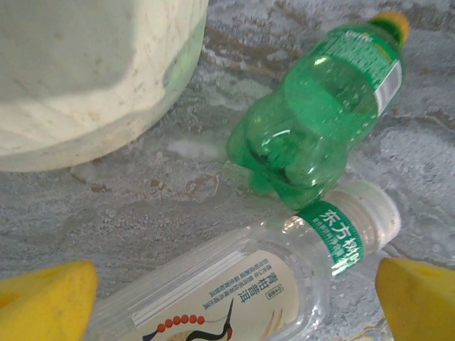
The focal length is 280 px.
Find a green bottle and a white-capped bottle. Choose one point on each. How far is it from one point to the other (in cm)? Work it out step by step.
Green bottle: at (294, 138), depth ~ 12.9 cm
White-capped bottle: at (254, 284), depth ~ 11.5 cm
Offset across the image ~ 6.5 cm
Depth offset = 12.9 - 11.5 = 1.4 cm
Distance = sqrt(offset across the image**2 + depth offset**2) = sqrt(6.5**2 + 1.4**2) = 6.6 cm
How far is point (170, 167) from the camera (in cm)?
18.2
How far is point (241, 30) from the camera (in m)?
0.211
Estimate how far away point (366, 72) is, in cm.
14.5
